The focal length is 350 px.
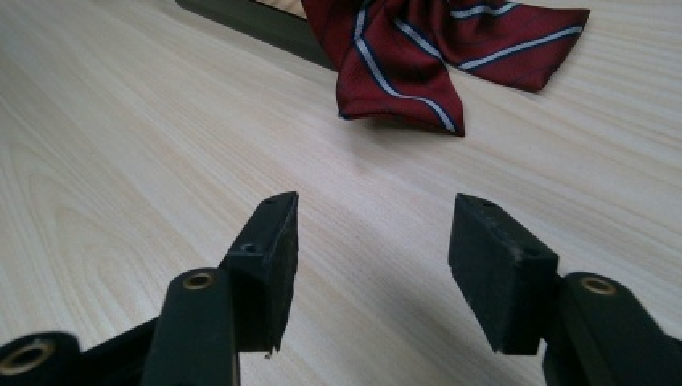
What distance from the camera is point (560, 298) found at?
66mm

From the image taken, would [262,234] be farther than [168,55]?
No

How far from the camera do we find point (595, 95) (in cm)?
16.4

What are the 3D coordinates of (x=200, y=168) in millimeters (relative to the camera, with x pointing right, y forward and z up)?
(-76, 190, 13)

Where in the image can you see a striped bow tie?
(449, 49)

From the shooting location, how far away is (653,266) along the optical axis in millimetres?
124

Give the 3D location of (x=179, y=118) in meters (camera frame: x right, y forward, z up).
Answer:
(-0.099, 0.213, 0.046)

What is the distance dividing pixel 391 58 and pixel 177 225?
0.135m

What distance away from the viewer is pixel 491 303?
7.8 centimetres

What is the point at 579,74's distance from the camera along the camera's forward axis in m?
0.171

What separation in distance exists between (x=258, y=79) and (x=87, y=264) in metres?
0.137

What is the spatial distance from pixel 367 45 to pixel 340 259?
0.103 meters

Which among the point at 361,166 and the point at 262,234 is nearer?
the point at 262,234

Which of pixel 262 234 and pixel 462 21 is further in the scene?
pixel 462 21

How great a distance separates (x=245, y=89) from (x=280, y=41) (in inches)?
1.67

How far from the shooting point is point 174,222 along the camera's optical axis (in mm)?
175

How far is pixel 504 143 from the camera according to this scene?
6.33 inches

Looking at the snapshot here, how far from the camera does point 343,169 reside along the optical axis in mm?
171
